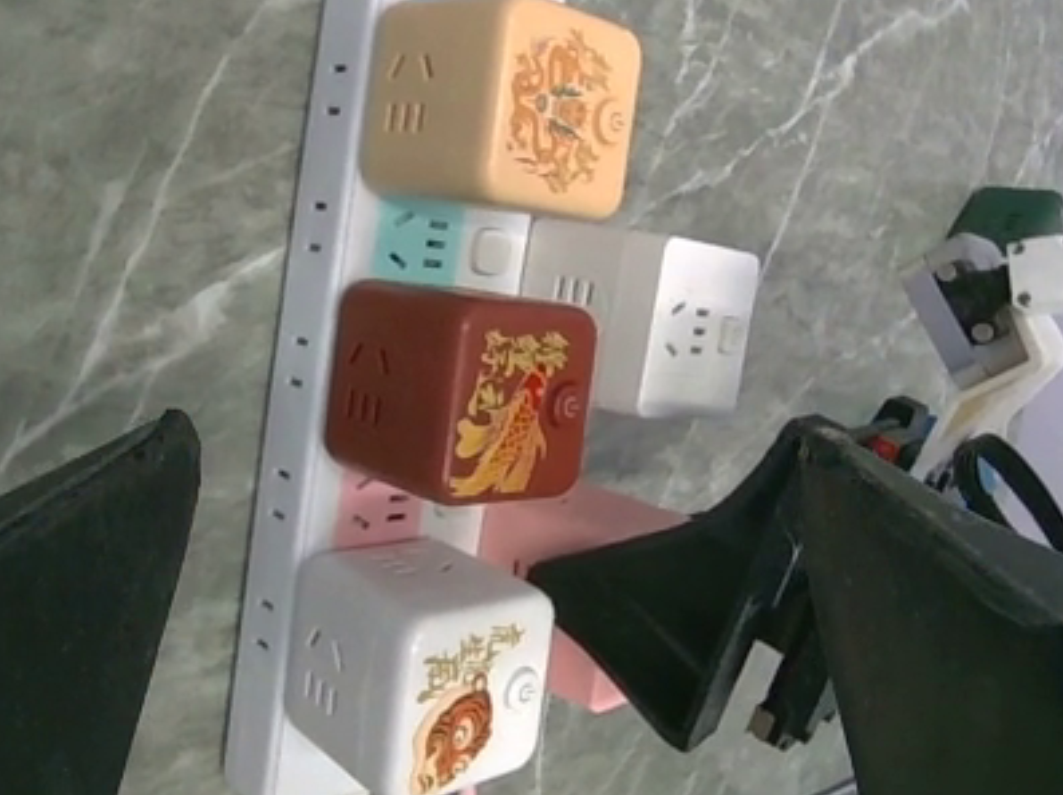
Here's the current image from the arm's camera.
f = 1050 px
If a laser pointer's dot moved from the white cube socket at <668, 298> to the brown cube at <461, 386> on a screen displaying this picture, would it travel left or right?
left
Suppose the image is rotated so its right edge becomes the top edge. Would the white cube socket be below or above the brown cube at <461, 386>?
above
